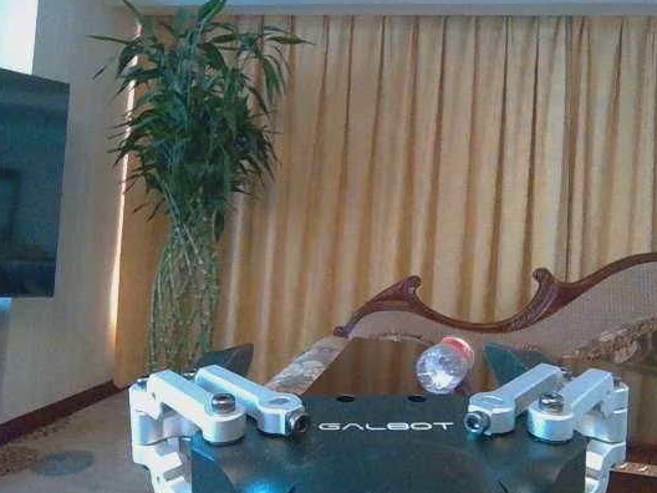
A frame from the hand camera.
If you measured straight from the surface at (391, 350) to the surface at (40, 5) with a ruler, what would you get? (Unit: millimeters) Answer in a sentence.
In the real scene, the surface at (391, 350) and the surface at (40, 5) are separated by 2397 mm, point to point.
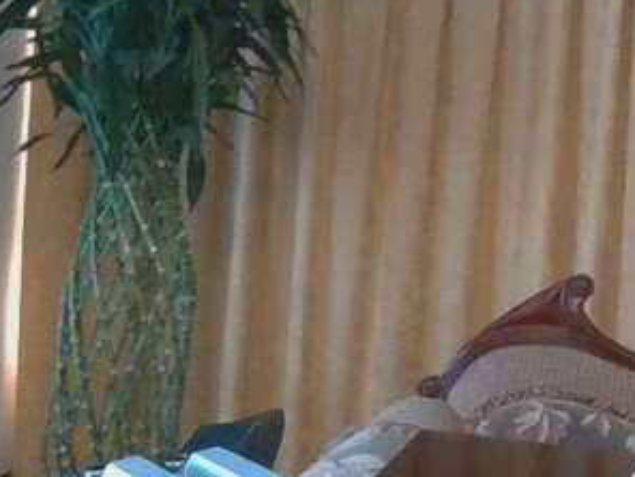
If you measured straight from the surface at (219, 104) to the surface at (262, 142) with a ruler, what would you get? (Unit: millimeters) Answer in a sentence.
In the real scene, the surface at (219, 104) and the surface at (262, 142) are separated by 618 mm, point to point.
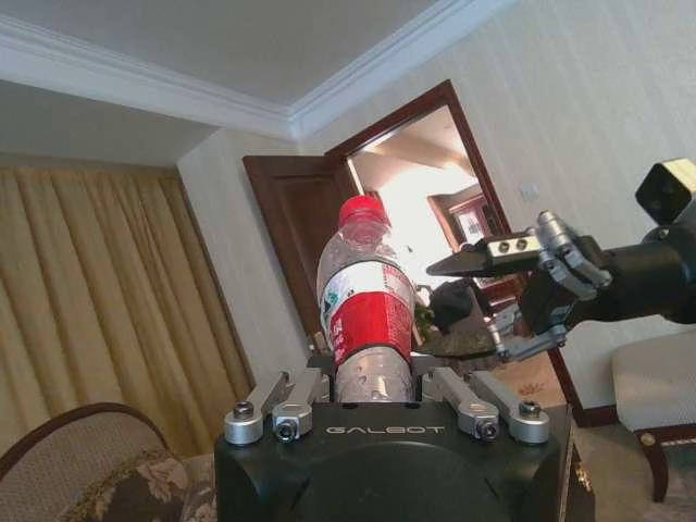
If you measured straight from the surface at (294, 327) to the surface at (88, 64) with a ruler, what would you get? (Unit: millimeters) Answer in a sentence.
In the real scene, the surface at (294, 327) and the surface at (88, 64) are separated by 1518 mm, point to point.
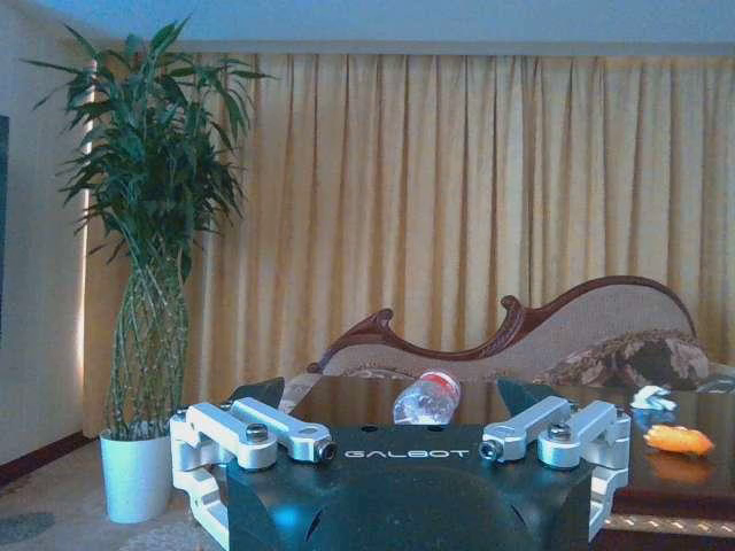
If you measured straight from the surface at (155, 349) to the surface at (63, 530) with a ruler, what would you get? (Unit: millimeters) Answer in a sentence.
In the real scene, the surface at (155, 349) and the surface at (63, 530) are separated by 762 mm, point to point.
